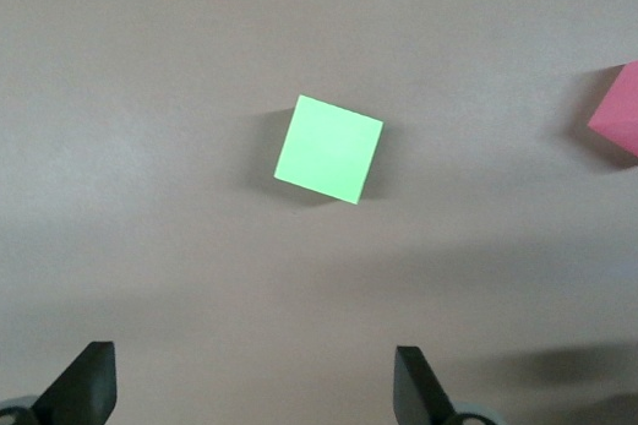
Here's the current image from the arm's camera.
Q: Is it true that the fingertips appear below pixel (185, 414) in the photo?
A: No.
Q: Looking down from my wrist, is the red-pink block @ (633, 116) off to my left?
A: No.
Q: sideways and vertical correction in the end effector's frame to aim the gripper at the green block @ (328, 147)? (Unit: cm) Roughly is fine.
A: 4 cm right / 8 cm up.
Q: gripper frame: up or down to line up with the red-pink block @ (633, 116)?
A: Up.
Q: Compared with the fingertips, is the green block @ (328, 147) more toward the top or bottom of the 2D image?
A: Top.
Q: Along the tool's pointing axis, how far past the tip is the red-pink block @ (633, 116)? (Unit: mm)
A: 178 mm.
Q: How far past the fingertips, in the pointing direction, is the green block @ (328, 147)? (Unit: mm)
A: 172 mm.
